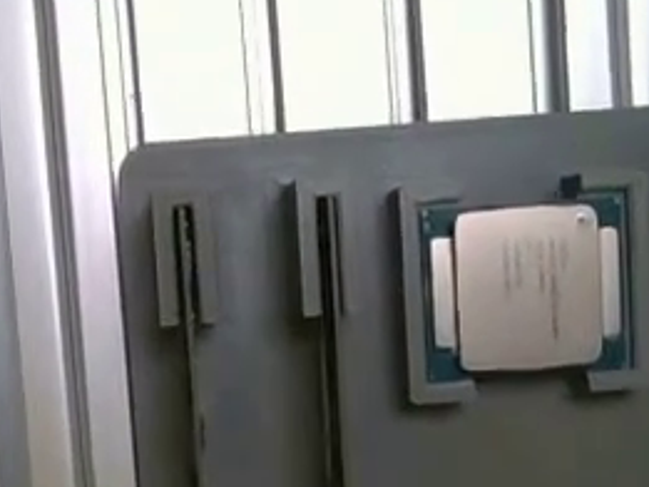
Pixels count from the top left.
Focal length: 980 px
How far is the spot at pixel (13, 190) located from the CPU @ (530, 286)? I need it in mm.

142 mm

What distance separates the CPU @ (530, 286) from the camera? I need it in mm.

268 mm

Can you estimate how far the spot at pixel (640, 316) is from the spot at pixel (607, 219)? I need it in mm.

27 mm

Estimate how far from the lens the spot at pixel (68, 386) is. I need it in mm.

268 mm

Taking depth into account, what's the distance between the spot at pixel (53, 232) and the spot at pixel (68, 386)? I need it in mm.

44 mm

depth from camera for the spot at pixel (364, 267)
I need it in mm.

274 mm

